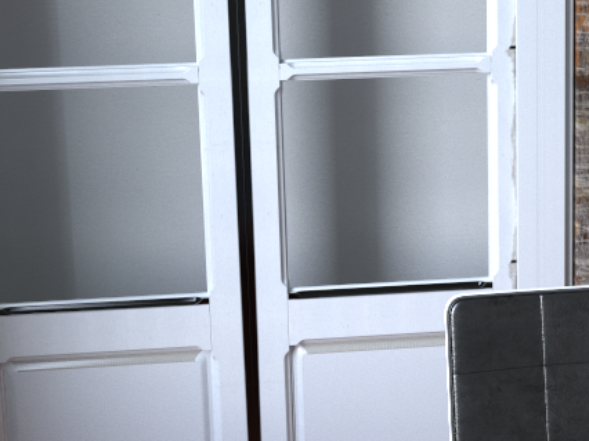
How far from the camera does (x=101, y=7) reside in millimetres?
2610

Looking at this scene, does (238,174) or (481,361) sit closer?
(481,361)

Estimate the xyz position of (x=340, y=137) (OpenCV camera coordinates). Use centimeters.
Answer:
(10, -18, 270)

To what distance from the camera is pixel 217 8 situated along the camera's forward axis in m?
2.26

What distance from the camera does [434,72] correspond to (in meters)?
2.30

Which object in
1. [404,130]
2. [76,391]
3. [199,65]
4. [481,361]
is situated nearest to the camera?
[481,361]

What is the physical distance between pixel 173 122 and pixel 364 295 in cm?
59

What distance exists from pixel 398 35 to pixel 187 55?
0.46m

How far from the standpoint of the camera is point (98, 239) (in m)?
2.76

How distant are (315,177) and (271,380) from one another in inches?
18.9

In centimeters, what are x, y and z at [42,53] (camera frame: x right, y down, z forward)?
(-53, -36, 264)

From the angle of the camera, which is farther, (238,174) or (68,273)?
(68,273)

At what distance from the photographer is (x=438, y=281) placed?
2438mm

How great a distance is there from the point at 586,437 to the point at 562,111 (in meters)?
0.70

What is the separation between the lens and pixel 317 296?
2.43 meters

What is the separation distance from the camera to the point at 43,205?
2.74 m

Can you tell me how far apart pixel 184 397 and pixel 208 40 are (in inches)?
27.9

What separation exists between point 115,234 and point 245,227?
478mm

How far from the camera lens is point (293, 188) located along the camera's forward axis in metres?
2.73

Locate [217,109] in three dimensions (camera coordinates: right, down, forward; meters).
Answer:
(-0.14, -0.21, 2.31)

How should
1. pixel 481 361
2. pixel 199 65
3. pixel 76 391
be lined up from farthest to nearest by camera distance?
pixel 76 391, pixel 199 65, pixel 481 361

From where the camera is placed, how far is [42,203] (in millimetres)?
2740

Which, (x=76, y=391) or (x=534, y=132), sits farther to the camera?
(x=76, y=391)
